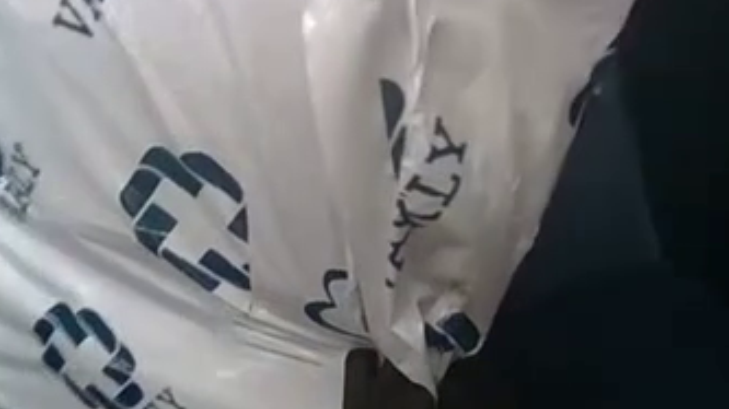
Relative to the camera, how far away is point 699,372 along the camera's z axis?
0.17 m

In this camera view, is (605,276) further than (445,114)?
Yes

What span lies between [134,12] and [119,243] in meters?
0.04

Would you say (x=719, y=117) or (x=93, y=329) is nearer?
(x=93, y=329)

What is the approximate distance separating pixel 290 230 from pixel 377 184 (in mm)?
18

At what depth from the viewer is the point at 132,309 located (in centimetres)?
13.6

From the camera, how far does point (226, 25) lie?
11.5cm

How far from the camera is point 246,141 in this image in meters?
0.12

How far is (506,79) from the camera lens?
0.11 metres

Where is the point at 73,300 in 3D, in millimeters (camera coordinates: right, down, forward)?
(-57, 19, 139)

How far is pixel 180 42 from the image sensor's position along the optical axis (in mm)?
119

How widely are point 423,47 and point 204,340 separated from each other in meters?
0.07

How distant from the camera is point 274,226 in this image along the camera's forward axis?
0.393 feet

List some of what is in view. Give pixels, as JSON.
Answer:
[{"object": "white ring-patterned pouch", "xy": [228, 143]}]

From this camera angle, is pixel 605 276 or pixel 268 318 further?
pixel 605 276

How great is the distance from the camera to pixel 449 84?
0.11 m

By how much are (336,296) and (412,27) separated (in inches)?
1.74

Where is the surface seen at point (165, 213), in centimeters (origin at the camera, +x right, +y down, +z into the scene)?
(-3.5, 0.2, 12.7)
